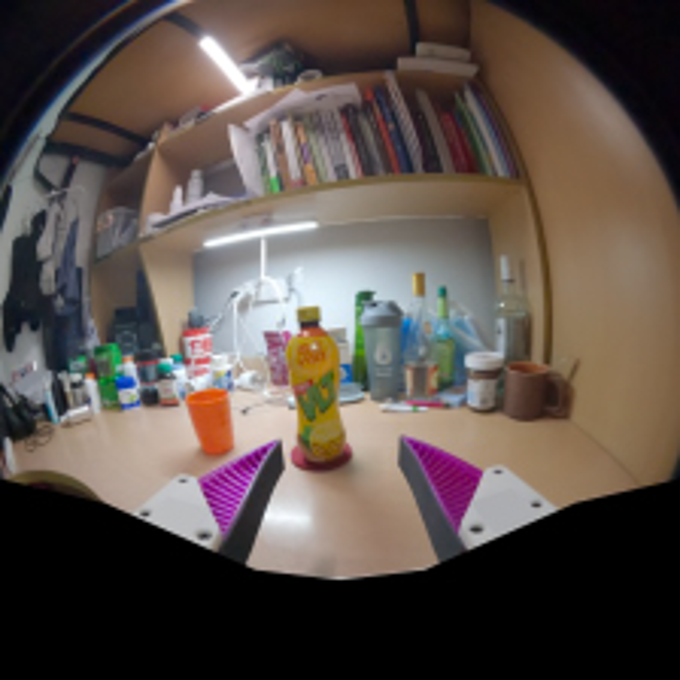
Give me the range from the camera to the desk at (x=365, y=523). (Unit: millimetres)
220
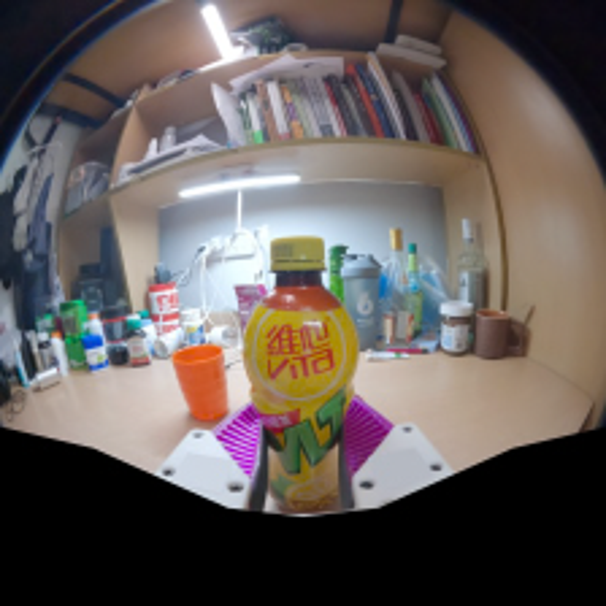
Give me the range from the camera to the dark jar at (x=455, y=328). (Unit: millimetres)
423
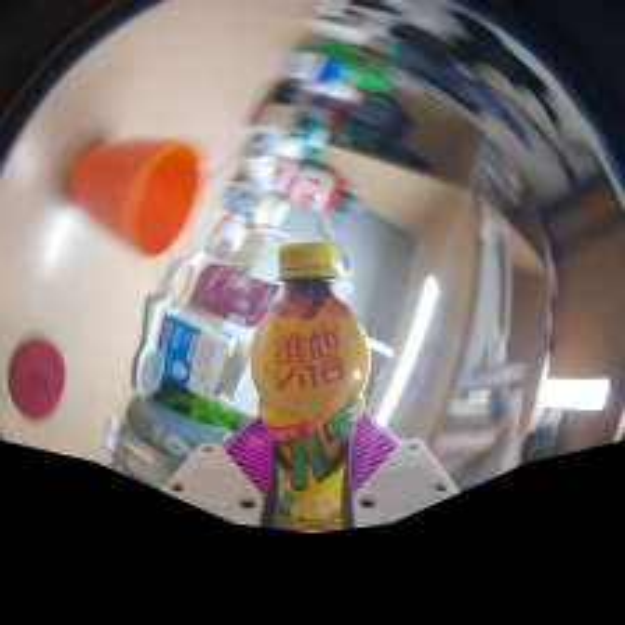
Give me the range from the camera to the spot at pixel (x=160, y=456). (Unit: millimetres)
294
